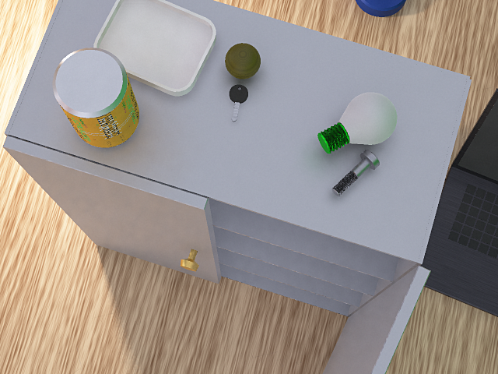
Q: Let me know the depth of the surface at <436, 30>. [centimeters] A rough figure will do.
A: 163
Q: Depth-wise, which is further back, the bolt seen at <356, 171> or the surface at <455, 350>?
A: surface at <455, 350>
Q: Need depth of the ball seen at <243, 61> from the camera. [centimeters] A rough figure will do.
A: 91
